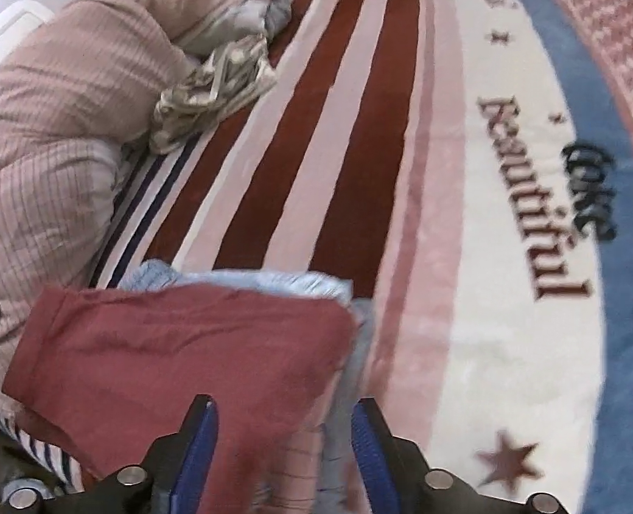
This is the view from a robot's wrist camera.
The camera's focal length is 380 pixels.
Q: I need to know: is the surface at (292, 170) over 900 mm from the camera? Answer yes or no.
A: No
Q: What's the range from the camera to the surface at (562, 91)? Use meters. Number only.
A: 0.385
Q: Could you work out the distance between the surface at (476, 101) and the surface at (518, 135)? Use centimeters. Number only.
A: 8.4
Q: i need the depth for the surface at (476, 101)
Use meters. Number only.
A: 0.429
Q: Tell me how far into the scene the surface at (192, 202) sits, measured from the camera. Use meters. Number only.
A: 0.552
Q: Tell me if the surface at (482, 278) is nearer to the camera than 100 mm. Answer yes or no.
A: No
